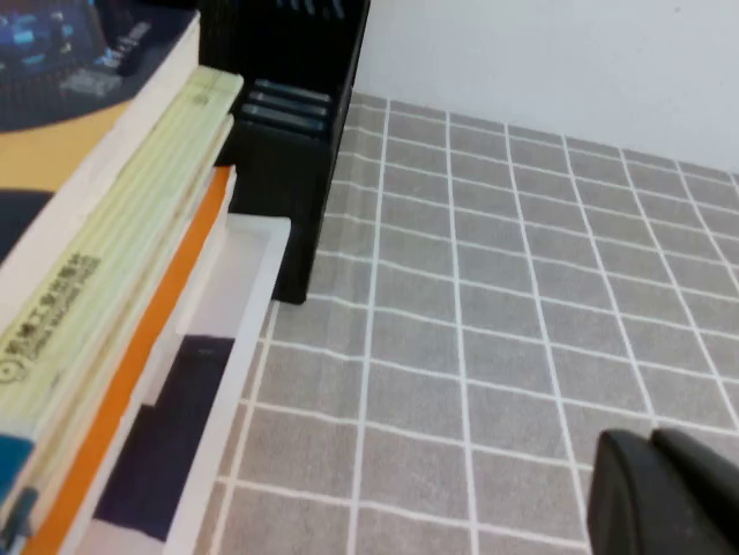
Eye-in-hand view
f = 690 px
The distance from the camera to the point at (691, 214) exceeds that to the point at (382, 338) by 16.8 cm.
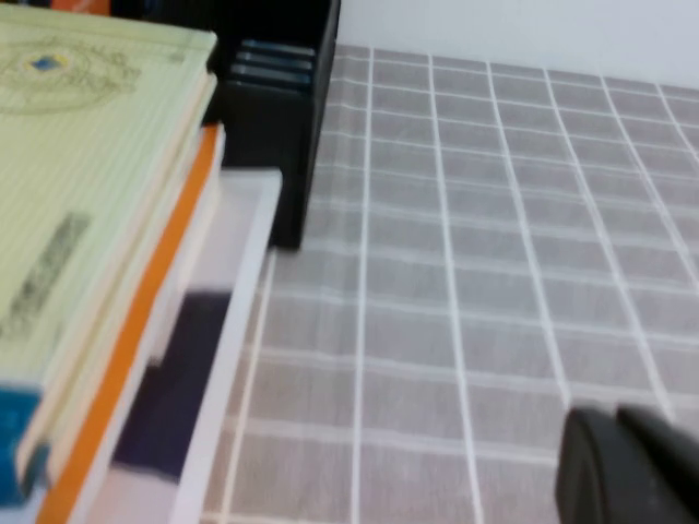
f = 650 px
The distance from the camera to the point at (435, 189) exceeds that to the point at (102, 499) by 21.0 cm.
